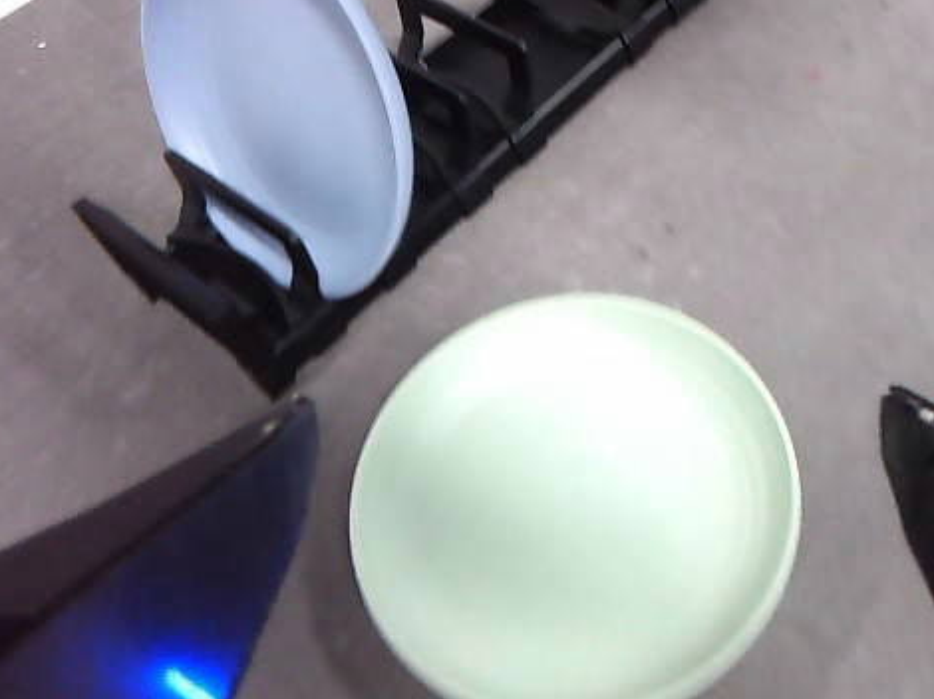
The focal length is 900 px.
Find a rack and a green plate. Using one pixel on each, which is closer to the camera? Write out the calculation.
Rack: at (549, 8), depth ≈ 61.4 cm
Green plate: at (577, 499), depth ≈ 41.9 cm
Depths: 41.9 < 61.4
Closer: green plate
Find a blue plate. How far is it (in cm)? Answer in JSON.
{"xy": [279, 90], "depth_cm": 46.9}
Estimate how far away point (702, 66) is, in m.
0.598
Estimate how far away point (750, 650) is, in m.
0.380
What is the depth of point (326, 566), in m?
0.416
